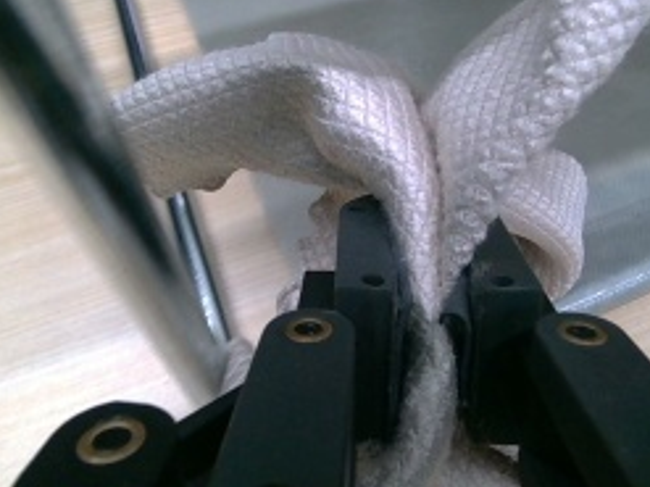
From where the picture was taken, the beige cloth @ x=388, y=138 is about 0.095m away.
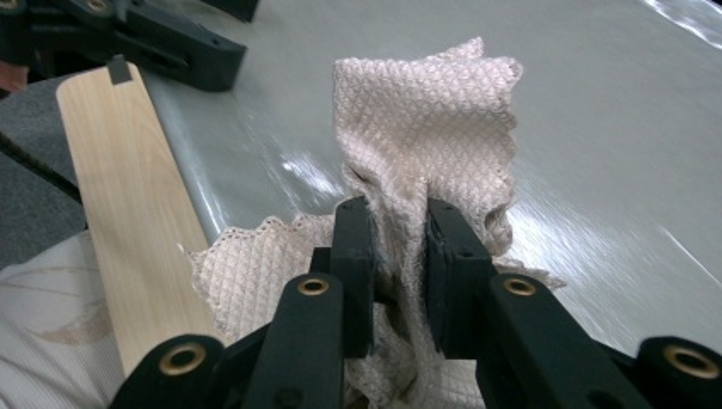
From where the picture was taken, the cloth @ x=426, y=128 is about 0.099m away.
